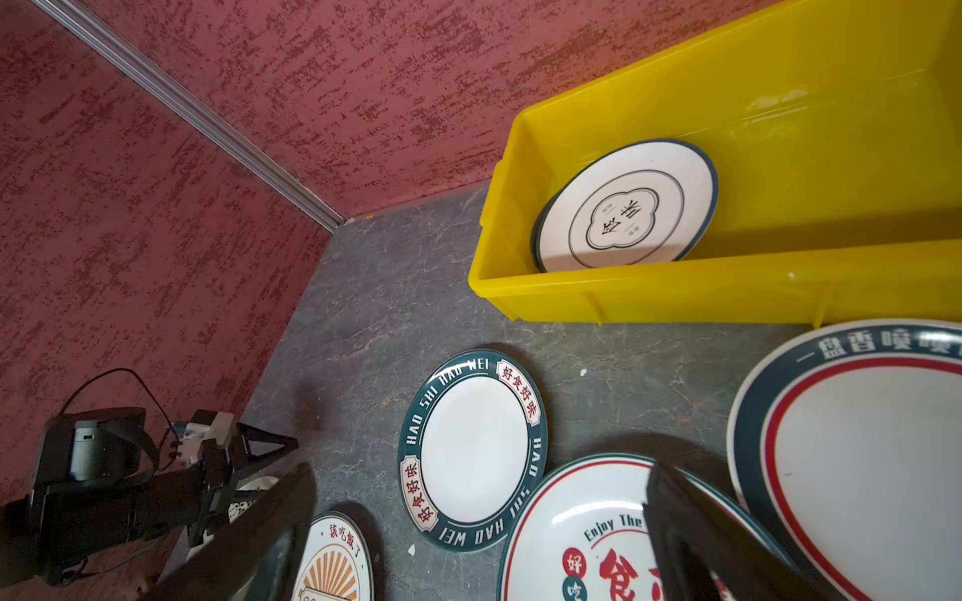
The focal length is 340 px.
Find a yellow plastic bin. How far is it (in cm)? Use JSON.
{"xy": [813, 94], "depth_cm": 31.5}
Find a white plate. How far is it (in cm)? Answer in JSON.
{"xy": [633, 211], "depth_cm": 34.9}
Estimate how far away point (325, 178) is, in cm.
75.3
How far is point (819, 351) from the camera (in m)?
0.230
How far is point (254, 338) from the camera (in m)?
0.740
